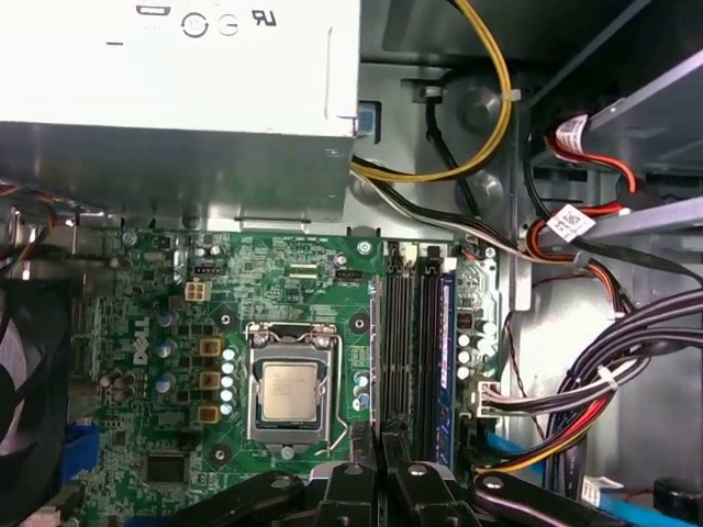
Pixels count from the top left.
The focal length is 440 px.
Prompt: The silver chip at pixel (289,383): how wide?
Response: Best guess: 31 millimeters.

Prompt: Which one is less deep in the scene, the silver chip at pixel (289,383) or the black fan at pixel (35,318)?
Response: Going with the black fan.

